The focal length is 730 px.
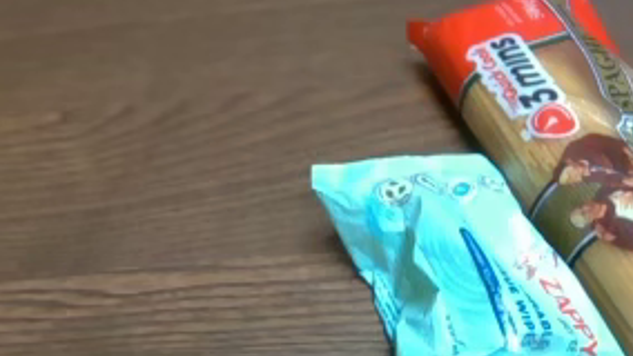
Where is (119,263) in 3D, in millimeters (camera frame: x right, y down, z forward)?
(-85, 37, 304)

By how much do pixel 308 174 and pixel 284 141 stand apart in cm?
2.8

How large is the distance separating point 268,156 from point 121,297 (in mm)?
107

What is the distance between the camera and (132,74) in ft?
1.362

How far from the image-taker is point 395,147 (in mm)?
362

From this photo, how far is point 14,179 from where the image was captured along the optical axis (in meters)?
0.346

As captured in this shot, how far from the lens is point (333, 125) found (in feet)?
1.234

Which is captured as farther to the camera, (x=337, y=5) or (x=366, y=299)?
(x=337, y=5)

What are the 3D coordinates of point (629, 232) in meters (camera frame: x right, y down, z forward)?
(0.109, 0.020, 0.272)

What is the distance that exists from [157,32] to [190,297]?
0.711 feet

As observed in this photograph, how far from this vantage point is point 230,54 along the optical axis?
427mm

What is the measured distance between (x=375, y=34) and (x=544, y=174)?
6.64 inches

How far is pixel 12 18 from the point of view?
1.529 feet

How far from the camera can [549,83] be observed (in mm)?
334

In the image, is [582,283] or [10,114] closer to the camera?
[582,283]

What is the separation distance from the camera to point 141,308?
0.938ft

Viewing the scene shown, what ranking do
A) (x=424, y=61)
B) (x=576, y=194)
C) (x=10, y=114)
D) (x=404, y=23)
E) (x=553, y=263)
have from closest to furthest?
(x=553, y=263), (x=576, y=194), (x=10, y=114), (x=424, y=61), (x=404, y=23)

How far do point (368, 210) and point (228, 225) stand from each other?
6.9 cm

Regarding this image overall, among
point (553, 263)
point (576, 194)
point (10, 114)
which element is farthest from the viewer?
point (10, 114)

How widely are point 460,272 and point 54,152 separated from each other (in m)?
0.215

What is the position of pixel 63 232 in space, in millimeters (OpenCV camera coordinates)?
(-115, 25, 318)

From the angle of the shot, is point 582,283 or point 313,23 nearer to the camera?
point 582,283

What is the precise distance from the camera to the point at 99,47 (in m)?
0.437
